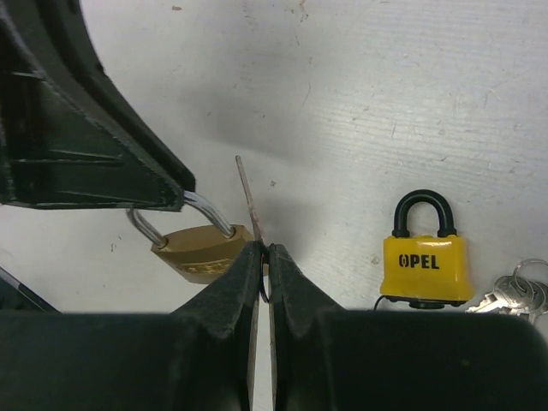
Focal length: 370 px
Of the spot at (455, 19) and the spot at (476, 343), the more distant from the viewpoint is the spot at (455, 19).
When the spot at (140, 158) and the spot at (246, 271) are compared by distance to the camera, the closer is the spot at (246, 271).
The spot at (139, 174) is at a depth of 18 centimetres.
